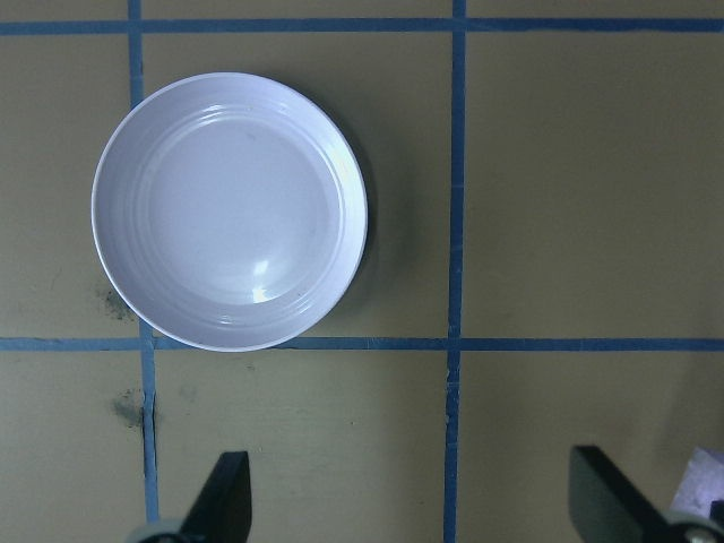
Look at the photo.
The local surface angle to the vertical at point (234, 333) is 41°.
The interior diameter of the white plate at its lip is 19.1 cm.
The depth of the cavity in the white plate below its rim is 2.3 cm.
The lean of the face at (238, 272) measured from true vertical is 90°.
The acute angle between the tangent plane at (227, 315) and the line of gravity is 68°.
